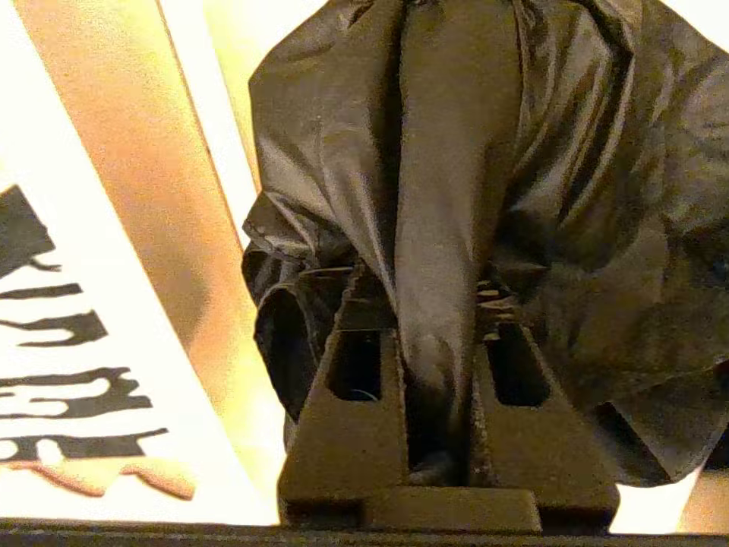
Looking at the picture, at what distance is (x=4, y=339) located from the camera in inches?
29.05

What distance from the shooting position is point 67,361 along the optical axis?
0.755m

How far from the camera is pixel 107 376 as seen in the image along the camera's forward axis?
773 millimetres

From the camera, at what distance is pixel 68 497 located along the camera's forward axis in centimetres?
104.0

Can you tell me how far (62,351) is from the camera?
2.429 feet

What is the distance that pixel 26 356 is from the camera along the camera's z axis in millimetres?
759

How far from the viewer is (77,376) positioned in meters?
0.779

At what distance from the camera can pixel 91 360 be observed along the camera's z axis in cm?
75.0

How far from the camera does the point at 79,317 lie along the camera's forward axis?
27.24 inches
